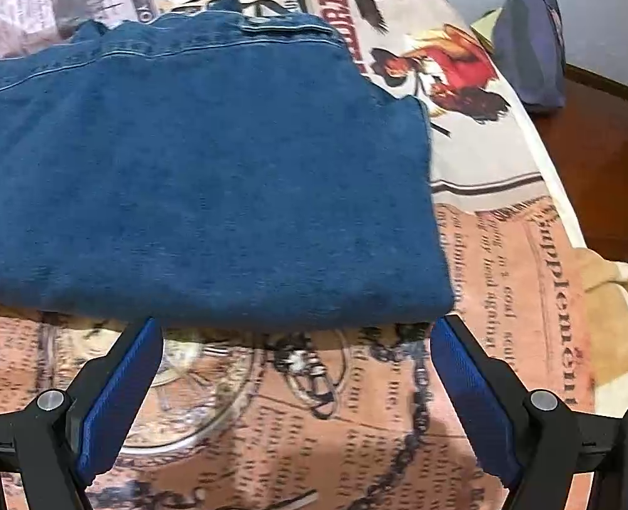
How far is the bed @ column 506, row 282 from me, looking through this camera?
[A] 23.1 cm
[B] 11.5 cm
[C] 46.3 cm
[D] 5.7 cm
[A] 23.1 cm
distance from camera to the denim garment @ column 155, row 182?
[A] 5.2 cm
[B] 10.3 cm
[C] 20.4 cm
[C] 20.4 cm
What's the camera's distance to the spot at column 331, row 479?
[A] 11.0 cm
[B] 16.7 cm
[B] 16.7 cm
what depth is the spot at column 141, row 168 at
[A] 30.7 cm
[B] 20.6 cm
[B] 20.6 cm
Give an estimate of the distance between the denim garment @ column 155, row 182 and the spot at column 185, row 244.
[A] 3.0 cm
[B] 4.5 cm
[B] 4.5 cm
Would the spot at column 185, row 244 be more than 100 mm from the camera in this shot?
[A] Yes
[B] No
[A] Yes
